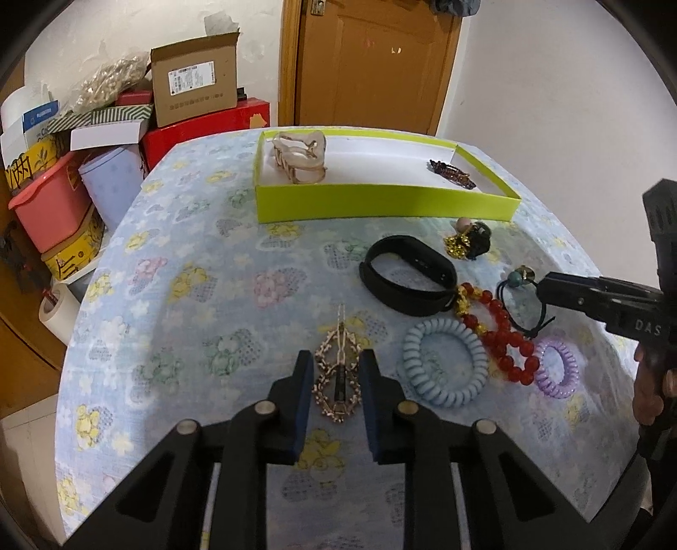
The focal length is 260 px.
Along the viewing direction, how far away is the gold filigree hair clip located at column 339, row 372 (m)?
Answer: 0.126
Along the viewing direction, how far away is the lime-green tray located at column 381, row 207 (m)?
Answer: 0.209
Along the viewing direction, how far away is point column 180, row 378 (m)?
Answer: 0.114
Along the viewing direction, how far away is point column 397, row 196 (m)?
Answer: 0.201
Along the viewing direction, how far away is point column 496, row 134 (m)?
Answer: 0.950
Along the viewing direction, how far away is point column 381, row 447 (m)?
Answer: 0.065
